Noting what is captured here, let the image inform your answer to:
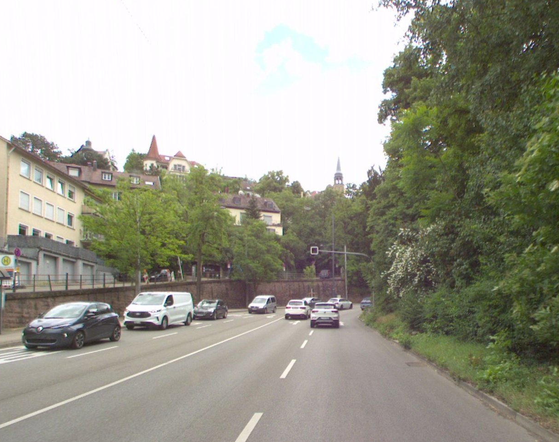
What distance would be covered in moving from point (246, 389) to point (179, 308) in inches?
716

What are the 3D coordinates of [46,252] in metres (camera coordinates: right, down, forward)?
(-19.61, 3.00, 40.80)

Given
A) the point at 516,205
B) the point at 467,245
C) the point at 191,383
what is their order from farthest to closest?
the point at 467,245 > the point at 191,383 > the point at 516,205

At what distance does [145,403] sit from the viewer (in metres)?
7.00

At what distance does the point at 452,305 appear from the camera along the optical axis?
12.4 metres

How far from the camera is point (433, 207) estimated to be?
1551cm

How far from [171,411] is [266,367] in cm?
452

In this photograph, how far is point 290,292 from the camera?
64.0 m

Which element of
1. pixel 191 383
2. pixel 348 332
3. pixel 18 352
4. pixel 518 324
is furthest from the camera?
pixel 348 332

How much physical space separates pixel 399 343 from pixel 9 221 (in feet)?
124

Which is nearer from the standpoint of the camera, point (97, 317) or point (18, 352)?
point (18, 352)

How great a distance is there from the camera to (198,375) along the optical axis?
9564 millimetres

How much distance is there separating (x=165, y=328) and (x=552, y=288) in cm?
2096

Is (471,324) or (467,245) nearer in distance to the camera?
(471,324)

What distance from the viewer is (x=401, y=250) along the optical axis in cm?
1896

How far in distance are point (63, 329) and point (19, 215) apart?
3204 cm

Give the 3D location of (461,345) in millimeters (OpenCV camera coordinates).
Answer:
(4515, 2994, 10216)

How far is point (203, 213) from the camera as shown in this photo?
4112 cm

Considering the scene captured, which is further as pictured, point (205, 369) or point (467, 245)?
point (467, 245)

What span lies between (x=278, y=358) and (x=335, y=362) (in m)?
1.96

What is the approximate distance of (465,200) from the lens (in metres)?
11.5

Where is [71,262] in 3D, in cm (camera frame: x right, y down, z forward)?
(-1940, 417, 4472)

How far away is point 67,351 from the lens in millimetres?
14439
